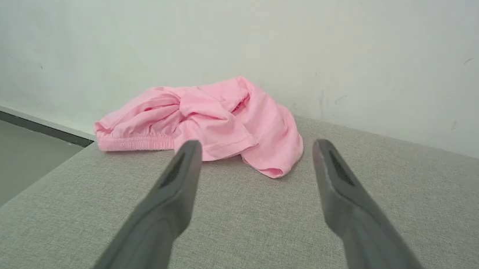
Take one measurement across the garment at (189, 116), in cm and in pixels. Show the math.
Real size ≈ 24.1 cm
Opposite edges: (124, 106), (299, 133)
Apparent size = √((299 - 124)² + (133 - 106)²) = 177 px
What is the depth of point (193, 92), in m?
0.399
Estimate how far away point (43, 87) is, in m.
0.925
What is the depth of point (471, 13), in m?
0.472
